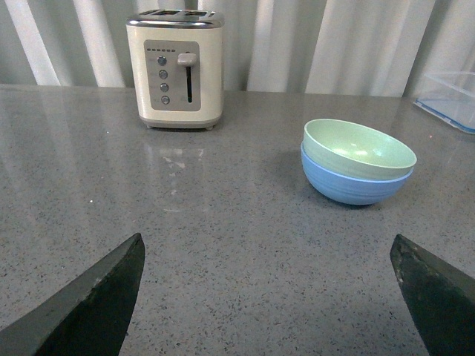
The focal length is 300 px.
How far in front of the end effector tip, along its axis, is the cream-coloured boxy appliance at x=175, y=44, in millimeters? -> approximately 418 millimeters
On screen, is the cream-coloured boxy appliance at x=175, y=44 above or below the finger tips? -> above
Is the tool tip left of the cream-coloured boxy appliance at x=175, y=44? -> nope
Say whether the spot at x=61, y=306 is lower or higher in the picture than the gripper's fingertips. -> lower
